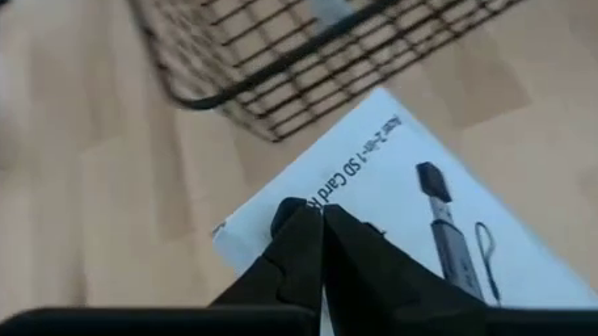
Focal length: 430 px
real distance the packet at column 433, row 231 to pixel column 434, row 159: 2.4 cm
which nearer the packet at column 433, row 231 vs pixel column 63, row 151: The packet at column 433, row 231
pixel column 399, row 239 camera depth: 11.6 cm
